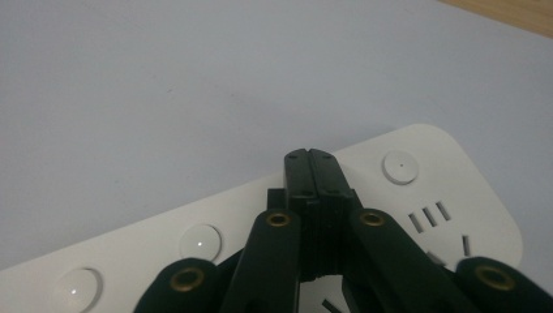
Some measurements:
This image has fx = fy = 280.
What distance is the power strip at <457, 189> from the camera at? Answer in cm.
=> roughly 11.3cm
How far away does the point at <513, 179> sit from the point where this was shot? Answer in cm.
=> roughly 15.0cm
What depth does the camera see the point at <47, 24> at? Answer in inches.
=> roughly 7.4in
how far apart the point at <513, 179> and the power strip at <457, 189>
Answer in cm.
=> roughly 6.6cm
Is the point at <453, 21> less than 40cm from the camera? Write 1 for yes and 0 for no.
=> 1
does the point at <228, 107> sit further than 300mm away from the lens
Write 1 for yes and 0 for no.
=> 0
